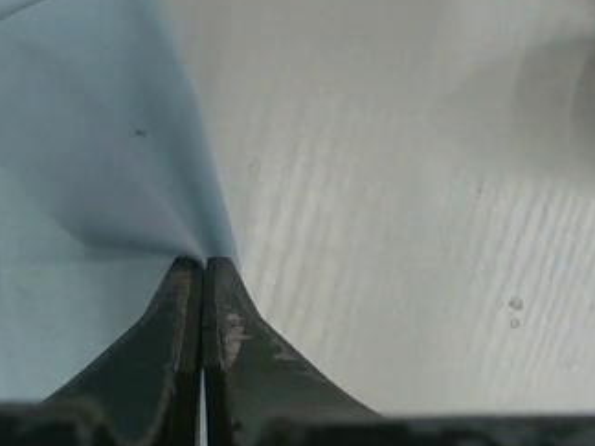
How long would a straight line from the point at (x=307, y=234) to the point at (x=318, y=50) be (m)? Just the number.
0.043
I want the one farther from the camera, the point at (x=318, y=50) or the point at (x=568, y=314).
point at (x=568, y=314)
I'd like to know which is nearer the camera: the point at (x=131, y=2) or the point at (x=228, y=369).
point at (x=228, y=369)
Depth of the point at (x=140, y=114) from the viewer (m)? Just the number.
0.151
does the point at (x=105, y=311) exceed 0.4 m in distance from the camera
No.
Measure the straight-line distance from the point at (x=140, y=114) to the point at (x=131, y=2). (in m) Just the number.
0.024
